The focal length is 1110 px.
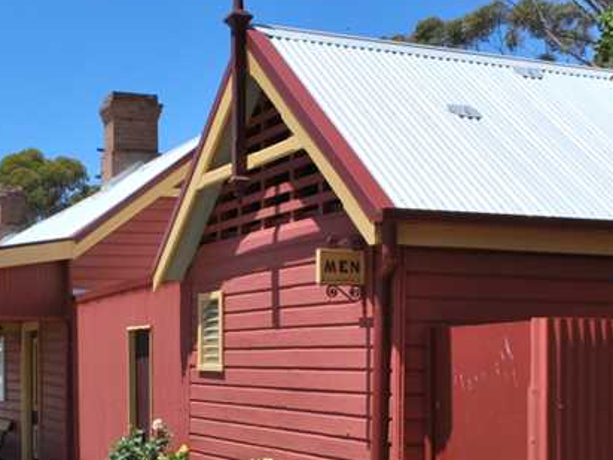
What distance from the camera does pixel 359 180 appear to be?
7896 millimetres

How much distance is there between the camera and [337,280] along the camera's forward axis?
7896 millimetres

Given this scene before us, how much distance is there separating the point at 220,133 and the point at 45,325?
7.55m

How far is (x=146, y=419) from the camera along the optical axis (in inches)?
512

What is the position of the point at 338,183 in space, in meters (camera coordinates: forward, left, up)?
(8.18, -0.23, 0.33)

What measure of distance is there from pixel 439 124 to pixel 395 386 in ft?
8.81

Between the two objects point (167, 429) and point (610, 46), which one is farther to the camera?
point (167, 429)

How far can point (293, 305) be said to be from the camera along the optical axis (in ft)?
29.7

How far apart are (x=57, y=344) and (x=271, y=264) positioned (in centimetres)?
765

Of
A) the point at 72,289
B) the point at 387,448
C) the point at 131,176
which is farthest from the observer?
the point at 131,176

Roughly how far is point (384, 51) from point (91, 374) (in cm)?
649

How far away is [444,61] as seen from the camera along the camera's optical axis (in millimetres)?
11309

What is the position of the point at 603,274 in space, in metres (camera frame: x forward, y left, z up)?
(8.56, -2.20, -0.34)

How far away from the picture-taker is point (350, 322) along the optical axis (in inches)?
324

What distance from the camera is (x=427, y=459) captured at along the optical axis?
770 centimetres

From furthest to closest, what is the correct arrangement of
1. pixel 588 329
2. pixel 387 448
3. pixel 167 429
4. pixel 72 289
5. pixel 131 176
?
pixel 131 176 → pixel 72 289 → pixel 167 429 → pixel 387 448 → pixel 588 329

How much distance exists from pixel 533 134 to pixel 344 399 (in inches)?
122

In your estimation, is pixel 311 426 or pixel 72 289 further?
pixel 72 289

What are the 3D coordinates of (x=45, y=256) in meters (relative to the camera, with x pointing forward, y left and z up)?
(15.88, 3.80, -0.38)

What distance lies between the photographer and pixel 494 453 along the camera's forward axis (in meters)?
7.02

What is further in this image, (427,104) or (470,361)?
(427,104)

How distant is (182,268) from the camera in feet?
36.8

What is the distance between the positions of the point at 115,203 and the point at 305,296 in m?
8.91
